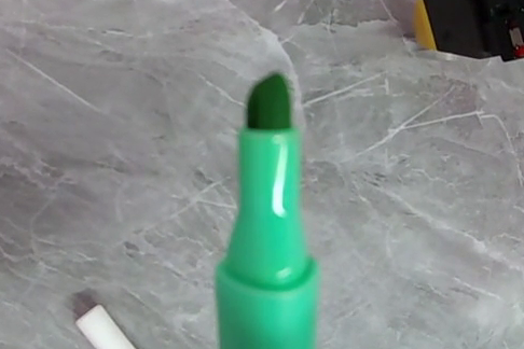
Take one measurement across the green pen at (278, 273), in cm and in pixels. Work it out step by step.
Real span ≈ 1.4 cm
Endpoints: (217, 273), (317, 273)
Span in the image = 317 − 217 = 100 px
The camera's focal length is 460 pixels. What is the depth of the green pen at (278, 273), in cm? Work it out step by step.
Distance = focal length × real span ÷ span in the image = 460 × 1.4 ÷ 100 = 6.4 cm
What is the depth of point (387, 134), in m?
0.28
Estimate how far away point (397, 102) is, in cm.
28.5
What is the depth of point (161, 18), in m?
0.24
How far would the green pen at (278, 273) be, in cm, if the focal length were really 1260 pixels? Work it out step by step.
Distance = focal length × real span ÷ span in the image = 1260 × 1.4 ÷ 100 = 17.6 cm
